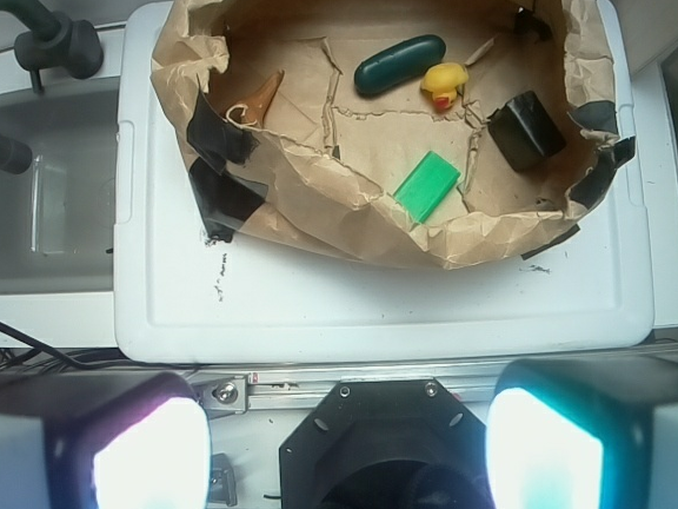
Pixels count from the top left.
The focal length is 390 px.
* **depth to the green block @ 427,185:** 29 centimeters
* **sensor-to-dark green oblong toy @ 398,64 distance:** 29 centimeters
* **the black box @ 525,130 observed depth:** 26 centimeters
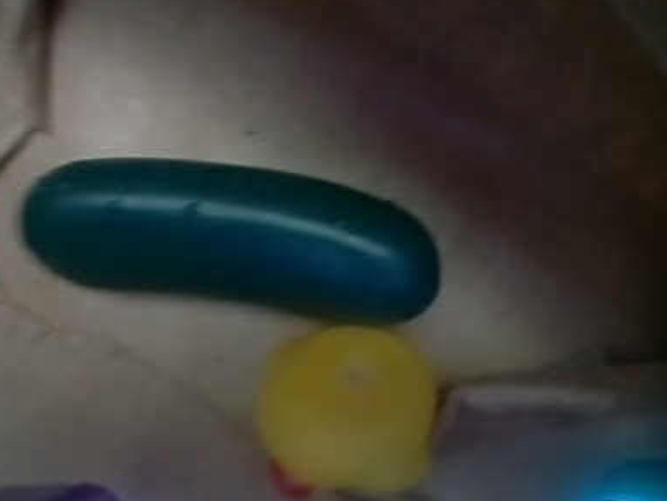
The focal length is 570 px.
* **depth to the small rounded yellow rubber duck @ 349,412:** 9 centimeters
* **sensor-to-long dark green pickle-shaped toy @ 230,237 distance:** 9 centimeters
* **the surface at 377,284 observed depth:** 9 centimeters
